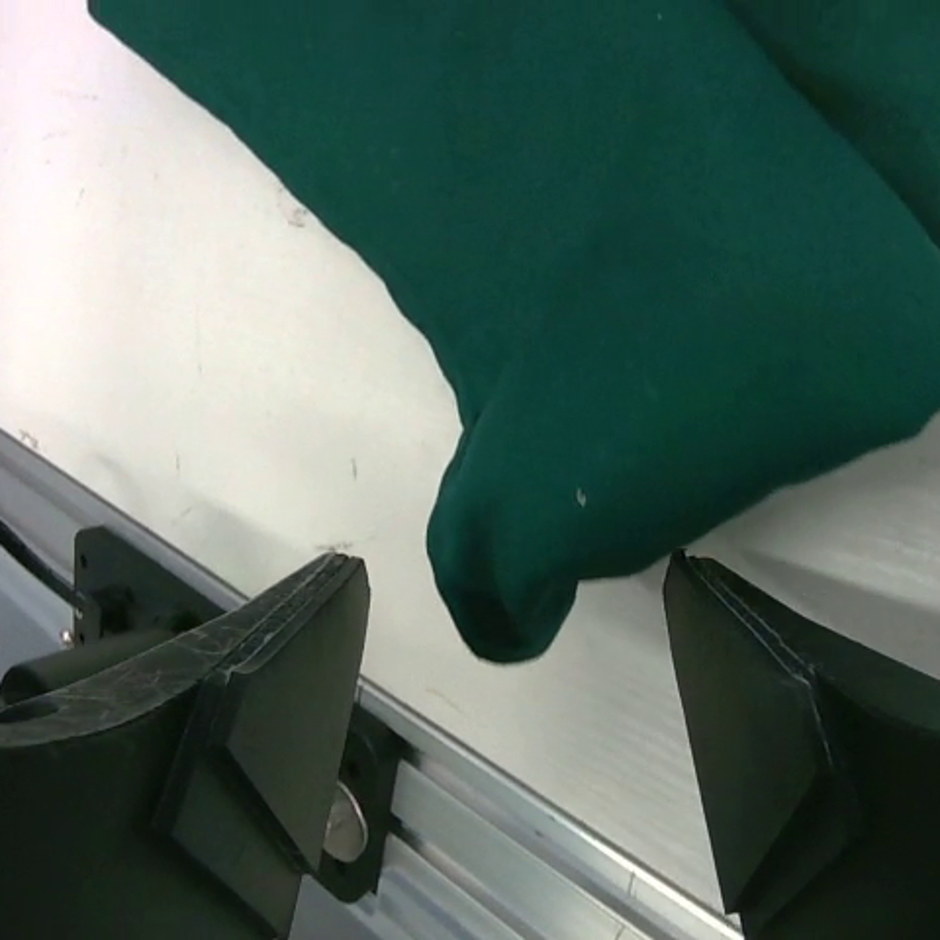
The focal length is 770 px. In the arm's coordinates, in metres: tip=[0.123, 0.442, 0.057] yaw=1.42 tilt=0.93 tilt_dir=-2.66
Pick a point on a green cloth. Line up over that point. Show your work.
Green cloth: pixel (809, 165)
Spot straight below the gripper: (501, 564)
Error right in the picture ≈ 0.048 m
Error up in the picture ≈ 0.072 m
Picture right, in the arm's axes = (cos(yaw), sin(yaw)) = (cos(1.42), sin(1.42)) = (0.150, 0.989)
Picture up, in the arm's axes = (-sin(yaw), cos(yaw)) = (-0.989, 0.150)
Move = error right × picture right + error up × picture up = 0.048 × (0.150, 0.989) + 0.072 × (-0.989, 0.150) = (-0.064, 0.058) m
Target = tip + move = (0.123, 0.442) + (-0.064, 0.058) = (0.059, 0.500) m
Distance to move = √((-0.064)² + 0.058²) = 0.086 m
Already lined up (within 0.02 m)? 0.086 ≥ 0.02, so no
